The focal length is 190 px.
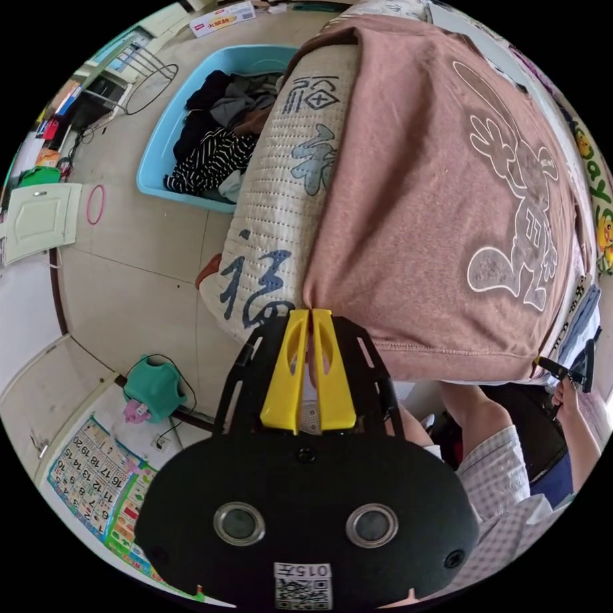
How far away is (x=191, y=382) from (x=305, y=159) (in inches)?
51.18

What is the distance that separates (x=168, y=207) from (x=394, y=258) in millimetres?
987

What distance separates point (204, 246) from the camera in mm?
738

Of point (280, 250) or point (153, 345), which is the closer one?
point (280, 250)

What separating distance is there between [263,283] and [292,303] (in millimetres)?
36

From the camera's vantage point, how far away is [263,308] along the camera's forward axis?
199 millimetres

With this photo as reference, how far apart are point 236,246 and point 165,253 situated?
83.3 centimetres

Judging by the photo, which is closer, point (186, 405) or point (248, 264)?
point (248, 264)

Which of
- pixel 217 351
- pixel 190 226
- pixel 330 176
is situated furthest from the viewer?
pixel 217 351

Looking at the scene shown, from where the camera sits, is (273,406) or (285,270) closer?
(273,406)

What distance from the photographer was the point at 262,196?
17.3 centimetres

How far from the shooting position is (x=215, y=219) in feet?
2.295

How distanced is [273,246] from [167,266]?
2.916 feet

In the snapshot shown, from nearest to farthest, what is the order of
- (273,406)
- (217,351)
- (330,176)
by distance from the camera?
(273,406), (330,176), (217,351)

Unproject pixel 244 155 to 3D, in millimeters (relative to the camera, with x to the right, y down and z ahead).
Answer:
(-170, -407, 392)

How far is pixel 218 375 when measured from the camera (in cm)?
99.5

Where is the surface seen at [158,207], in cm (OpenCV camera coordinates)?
(-72.1, -47.9, 65.9)

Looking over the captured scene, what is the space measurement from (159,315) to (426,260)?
1.161 m

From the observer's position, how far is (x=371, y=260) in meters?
0.163

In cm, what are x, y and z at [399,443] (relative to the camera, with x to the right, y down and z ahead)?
(3.0, 4.4, 4.6)

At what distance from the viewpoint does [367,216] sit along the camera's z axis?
0.515 ft

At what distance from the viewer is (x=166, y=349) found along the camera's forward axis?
3.019 ft

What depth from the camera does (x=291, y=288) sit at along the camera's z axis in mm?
187
